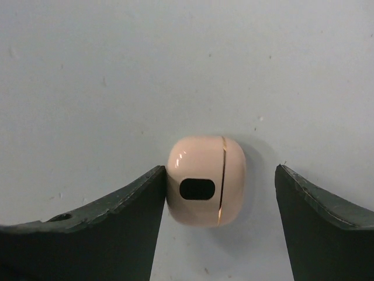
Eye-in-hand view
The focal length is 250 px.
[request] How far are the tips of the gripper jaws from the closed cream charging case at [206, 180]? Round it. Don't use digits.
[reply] two centimetres
